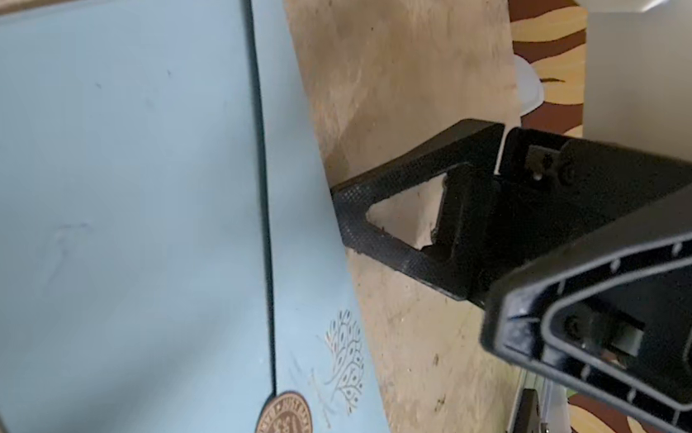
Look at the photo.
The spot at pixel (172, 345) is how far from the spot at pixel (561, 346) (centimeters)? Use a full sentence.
The direct distance between the spot at pixel (561, 346) and the spot at pixel (172, 345) works out to 8.9 centimetres.
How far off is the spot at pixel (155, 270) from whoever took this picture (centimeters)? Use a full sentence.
Along the camera's viewing axis, the spot at pixel (155, 270) is 11.6 centimetres out.
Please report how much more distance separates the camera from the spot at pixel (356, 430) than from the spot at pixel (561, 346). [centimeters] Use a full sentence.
The difference in camera distance, the spot at pixel (356, 430) minus the spot at pixel (561, 346), is 6.0 centimetres.
